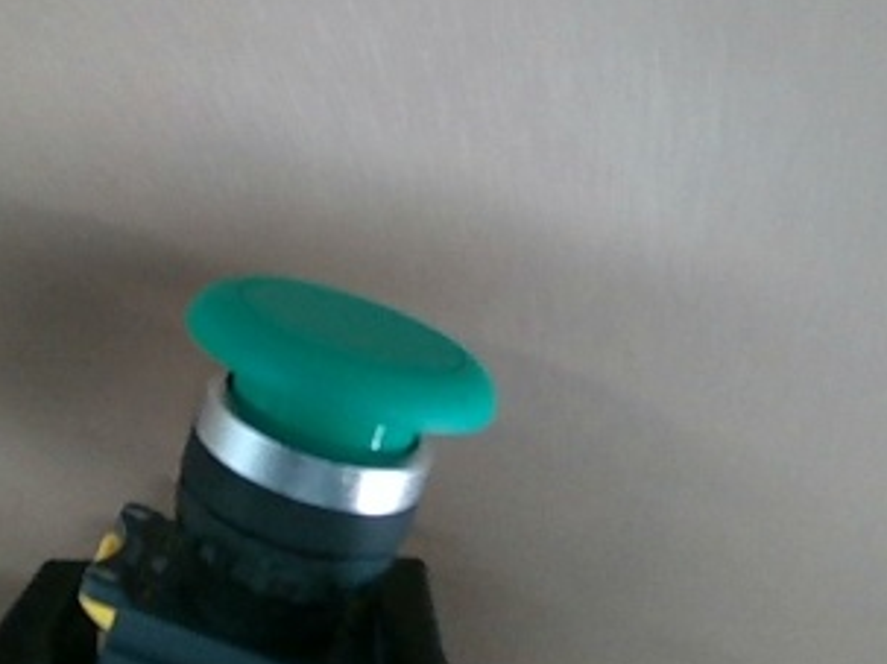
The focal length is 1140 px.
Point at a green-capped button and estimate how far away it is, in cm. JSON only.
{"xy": [338, 372], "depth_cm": 13.7}
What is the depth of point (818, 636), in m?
0.184
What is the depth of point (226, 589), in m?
0.141
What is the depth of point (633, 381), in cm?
18.3
